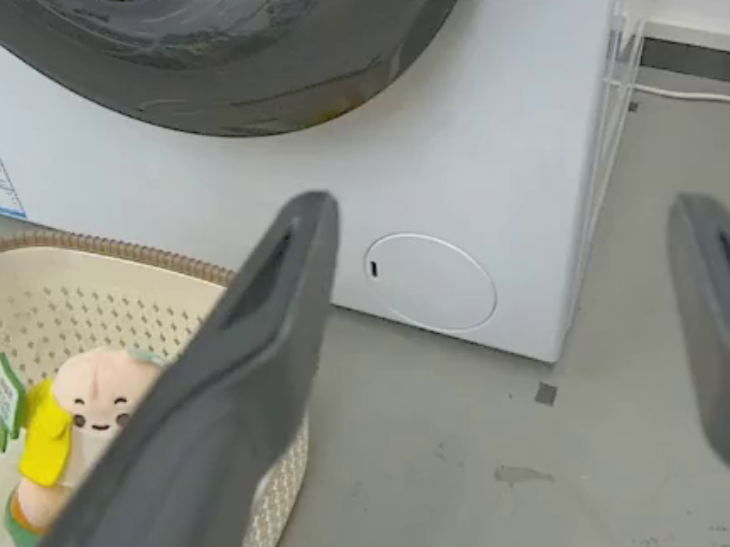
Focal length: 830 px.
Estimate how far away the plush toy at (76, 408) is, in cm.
53.1
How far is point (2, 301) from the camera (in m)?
0.619
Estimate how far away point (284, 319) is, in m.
0.089
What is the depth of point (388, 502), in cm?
62.1
